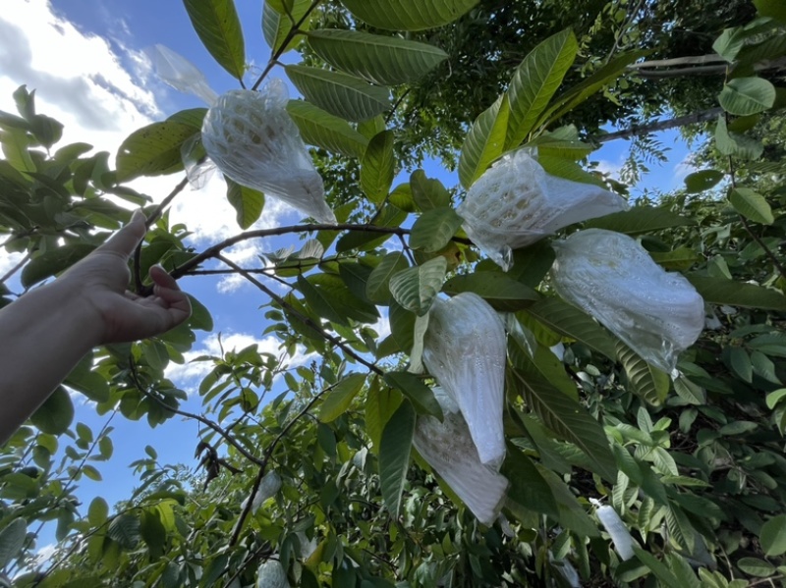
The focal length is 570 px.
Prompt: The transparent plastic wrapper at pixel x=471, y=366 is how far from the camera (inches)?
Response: 20.4

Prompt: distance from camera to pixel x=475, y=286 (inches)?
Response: 22.2

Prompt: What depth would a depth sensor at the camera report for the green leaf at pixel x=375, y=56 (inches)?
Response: 23.3

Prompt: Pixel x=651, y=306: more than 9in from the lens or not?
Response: Yes.

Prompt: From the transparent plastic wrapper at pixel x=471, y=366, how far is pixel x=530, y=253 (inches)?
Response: 5.7

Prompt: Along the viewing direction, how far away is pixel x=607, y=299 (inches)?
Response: 21.6

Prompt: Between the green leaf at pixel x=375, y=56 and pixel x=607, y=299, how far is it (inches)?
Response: 13.5

